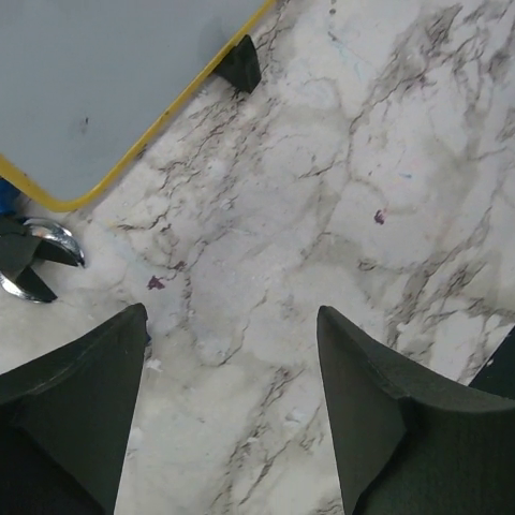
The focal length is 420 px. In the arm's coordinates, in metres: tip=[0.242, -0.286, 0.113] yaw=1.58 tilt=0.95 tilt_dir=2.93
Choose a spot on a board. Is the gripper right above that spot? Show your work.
Board: at (55, 90)
Going straight down, the gripper lands at: (188, 302)
Offset right in the picture ~ -0.061 m
Offset up in the picture ~ 0.080 m
Picture right, in the arm's axes = (cos(yaw), sin(yaw)) = (cos(1.58), sin(1.58)) = (-0.009, 1.000)
Picture up, in the arm's axes = (-sin(yaw), cos(yaw)) = (-1.000, -0.009)
Move = offset right * picture right + offset up * picture up = -0.061 * (-0.009, 1.000) + 0.080 * (-1.000, -0.009) = (-0.079, -0.062) m
Target = tip + move = (0.242, -0.286) + (-0.079, -0.062) = (0.163, -0.348) m
Distance to move = sqrt((-0.079)**2 + (-0.062)**2) = 0.100 m
Lined up (within 0.02 m)? 0.100 >= 0.02, so no
